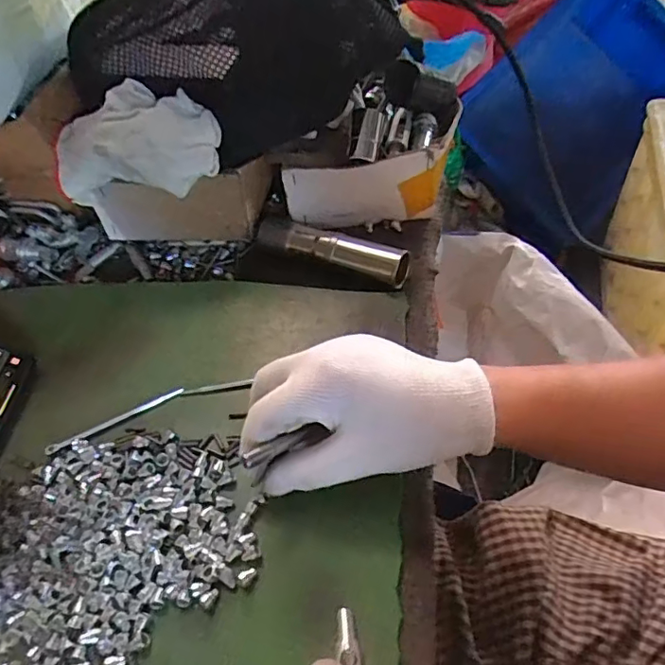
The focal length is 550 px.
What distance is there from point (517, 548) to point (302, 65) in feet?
1.29

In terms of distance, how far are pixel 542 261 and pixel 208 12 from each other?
406mm

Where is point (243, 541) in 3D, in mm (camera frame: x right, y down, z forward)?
(-48, 114, 299)

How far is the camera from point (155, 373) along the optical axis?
0.38 meters

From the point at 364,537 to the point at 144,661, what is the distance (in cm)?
12.3

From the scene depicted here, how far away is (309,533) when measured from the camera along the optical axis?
30.1 centimetres

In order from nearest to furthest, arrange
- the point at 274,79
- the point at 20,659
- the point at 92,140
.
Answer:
1. the point at 20,659
2. the point at 92,140
3. the point at 274,79

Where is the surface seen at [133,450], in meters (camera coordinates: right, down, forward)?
(-0.121, 0.072, 0.340)

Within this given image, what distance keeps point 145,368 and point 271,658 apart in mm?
204

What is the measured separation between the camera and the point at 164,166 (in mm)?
387

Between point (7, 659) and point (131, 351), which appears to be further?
point (131, 351)

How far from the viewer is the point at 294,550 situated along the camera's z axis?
297mm

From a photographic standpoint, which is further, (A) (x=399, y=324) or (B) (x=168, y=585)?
(A) (x=399, y=324)

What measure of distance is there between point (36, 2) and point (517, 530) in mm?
516

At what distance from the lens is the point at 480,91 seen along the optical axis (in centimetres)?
84.8

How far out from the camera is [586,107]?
1.03 meters

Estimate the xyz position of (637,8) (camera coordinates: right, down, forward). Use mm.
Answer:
(493, -524, 882)

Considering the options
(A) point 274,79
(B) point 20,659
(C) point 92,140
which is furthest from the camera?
(A) point 274,79

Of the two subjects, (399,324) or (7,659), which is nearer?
(7,659)

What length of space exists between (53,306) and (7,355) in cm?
5.4

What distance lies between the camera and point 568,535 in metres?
0.44

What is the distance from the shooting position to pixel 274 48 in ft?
1.38

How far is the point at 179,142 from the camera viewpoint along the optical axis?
39.5cm
